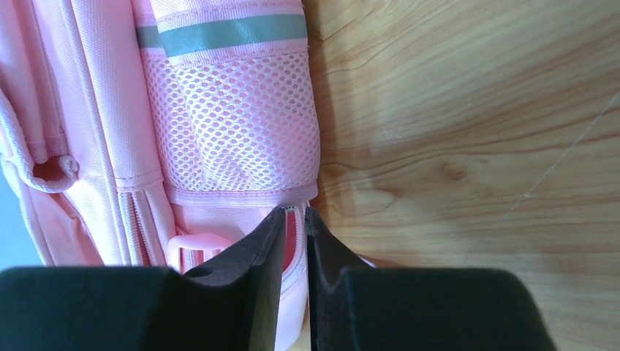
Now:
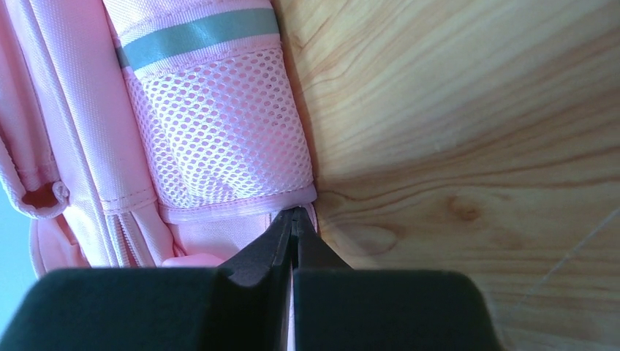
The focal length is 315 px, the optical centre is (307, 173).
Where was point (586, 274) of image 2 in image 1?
[532, 209]
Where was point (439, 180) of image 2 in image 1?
[436, 151]
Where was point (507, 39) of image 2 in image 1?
[495, 54]
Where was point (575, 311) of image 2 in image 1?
[523, 235]
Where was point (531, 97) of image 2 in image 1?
[508, 94]
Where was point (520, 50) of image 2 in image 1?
[503, 62]
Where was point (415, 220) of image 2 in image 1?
[413, 182]
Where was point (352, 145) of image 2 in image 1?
[363, 124]
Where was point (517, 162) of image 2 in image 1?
[495, 137]
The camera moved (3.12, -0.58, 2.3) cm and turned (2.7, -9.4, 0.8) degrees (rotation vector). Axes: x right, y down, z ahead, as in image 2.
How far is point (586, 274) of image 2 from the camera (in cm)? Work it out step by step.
In image 1: (532, 209)
Lens distortion: small
Without the rotation = (532, 209) rotated by (-2.7, 9.4, -0.8) degrees = (624, 227)
Shift in y = 227 - 274 = -47 px
Pixels from centre = 227 - 173 = 54 px
Depth = (focal length × move down - pixels from centre × move ahead) / shift = (315 × (-0.58) - 54 × 2.3) / (-47) = (-182.7 - 124.2) / (-47) = -306.9 / (-47) = 6.5 cm
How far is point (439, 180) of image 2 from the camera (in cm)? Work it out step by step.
In image 1: (436, 151)
Lens distortion: small
Without the rotation = (436, 151) rotated by (-2.7, 9.4, -0.8) degrees = (501, 162)
Shift in x = 501 - 439 = 62 px
Pixels from centre = 501 - 307 = 194 px
Depth = (focal length × move right - pixels from centre × move ahead) / shift = (315 × 3.12 - 194 × 2.3) / 62 = (982.8 - 446.2) / 62 = 536.6 / 62 = 8.7 cm
